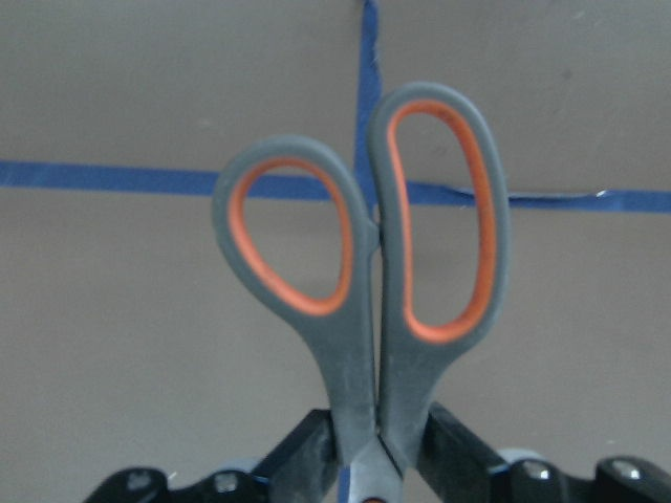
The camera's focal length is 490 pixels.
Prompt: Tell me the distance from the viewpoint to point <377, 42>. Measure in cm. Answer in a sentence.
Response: The estimated depth of point <377, 42> from the camera is 20.1 centimeters.

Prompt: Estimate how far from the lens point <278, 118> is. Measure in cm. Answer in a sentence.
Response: The camera is separated from point <278, 118> by 20.0 centimeters.

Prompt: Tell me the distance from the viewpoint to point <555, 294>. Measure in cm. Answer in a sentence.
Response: The camera's distance to point <555, 294> comes out to 22.2 centimeters.

